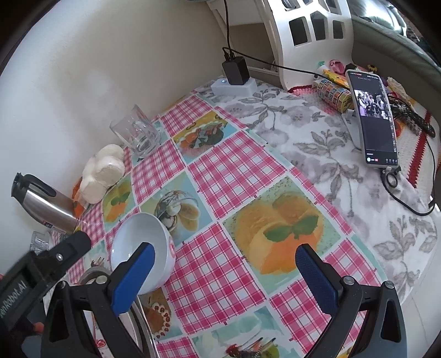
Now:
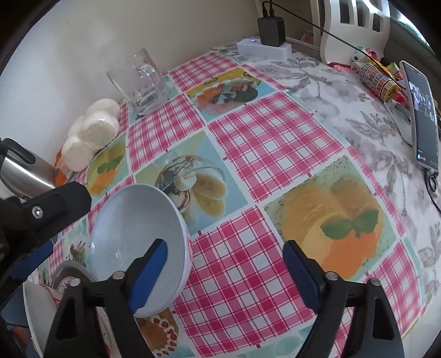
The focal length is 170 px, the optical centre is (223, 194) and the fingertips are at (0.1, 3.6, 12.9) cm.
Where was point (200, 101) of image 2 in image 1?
[182, 146]
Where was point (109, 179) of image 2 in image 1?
[120, 209]
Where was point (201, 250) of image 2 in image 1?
[184, 254]
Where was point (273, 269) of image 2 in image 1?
[230, 264]
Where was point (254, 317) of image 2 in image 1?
[219, 299]
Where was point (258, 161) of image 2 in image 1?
[220, 191]
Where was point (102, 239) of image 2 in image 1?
[117, 254]
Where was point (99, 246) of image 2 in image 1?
[115, 259]
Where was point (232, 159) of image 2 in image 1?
[203, 191]
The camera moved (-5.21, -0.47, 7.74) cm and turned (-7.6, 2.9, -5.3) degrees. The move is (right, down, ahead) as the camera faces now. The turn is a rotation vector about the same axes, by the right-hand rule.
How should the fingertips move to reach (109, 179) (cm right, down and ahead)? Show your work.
Same point in image 1: (120, 209)
Lens distortion: too large to triangulate
Depth by eye ≈ 22.7 cm
Right of the camera ≈ -18.4 cm
Down from the camera ≈ -2.4 cm
Offset = (right, down, depth) - fingertips = (-18.4, -2.4, 22.7) - (0.1, 3.6, 12.9) = (-18.5, -6.0, 9.8) cm
Between the fingers? no
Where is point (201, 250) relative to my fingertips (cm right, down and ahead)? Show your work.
Same point in image 1: (184, 254)
Lens distortion: too large to triangulate
Depth by eye ≈ 15.4 cm
Right of the camera ≈ -2.0 cm
Down from the camera ≈ 5.3 cm
Offset = (right, down, depth) - fingertips = (-2.0, 5.3, 15.4) - (0.1, 3.6, 12.9) = (-2.1, 1.7, 2.5) cm
Between the fingers? no
